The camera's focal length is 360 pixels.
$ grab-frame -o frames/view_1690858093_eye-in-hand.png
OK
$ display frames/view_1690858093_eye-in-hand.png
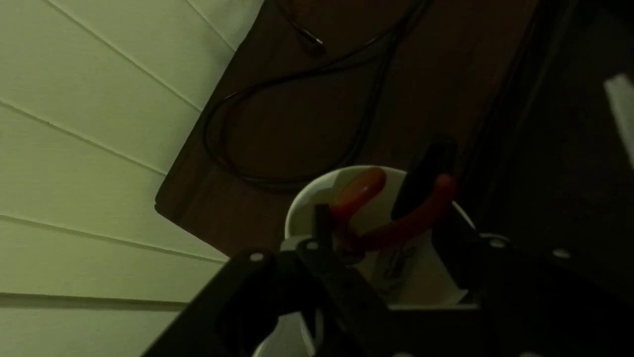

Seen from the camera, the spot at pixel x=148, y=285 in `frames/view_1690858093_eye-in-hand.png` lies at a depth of 43.6 cm.
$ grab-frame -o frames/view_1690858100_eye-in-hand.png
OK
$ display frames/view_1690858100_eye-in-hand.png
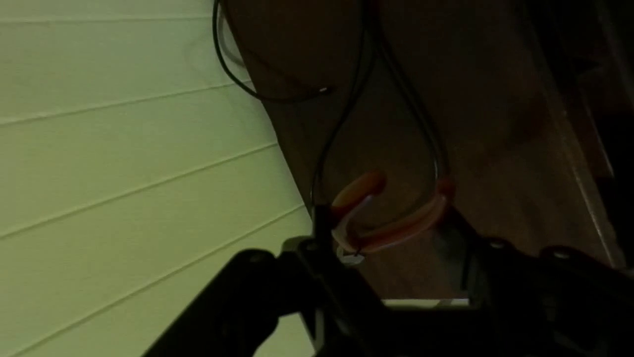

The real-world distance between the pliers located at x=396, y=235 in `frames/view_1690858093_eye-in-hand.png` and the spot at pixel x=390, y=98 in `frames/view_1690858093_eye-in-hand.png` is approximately 18.7 cm.
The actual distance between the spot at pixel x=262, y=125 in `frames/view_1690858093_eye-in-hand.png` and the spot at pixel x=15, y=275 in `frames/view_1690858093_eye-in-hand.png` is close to 25.3 cm.
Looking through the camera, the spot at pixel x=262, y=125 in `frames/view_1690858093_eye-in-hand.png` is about 35.9 cm away.
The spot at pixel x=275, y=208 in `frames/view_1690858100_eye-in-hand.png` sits 41.7 cm from the camera.
